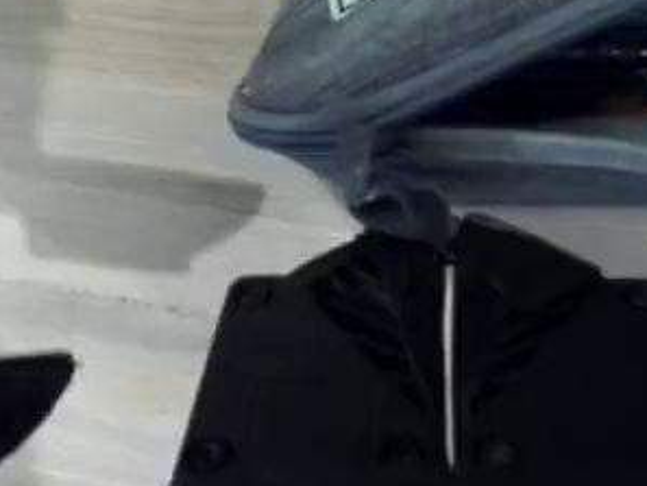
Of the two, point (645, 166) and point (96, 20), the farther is point (96, 20).
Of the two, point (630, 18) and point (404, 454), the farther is point (630, 18).
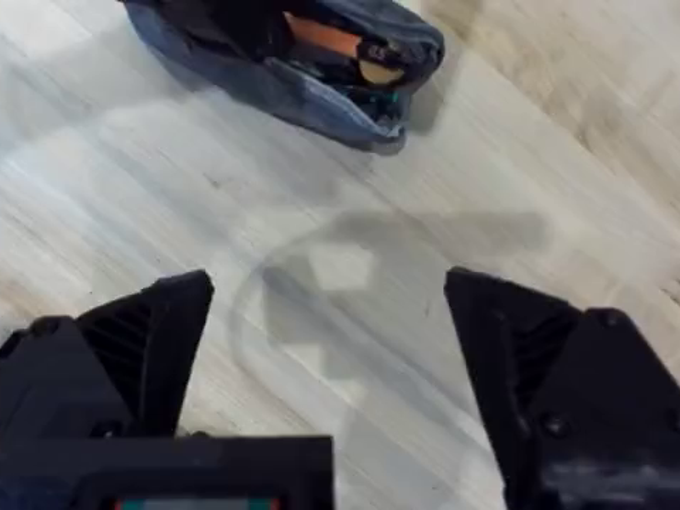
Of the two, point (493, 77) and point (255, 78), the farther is point (493, 77).
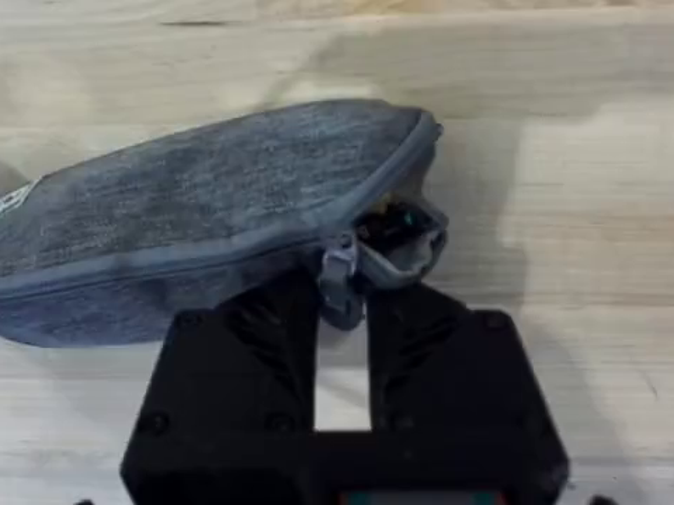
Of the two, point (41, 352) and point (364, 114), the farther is point (41, 352).
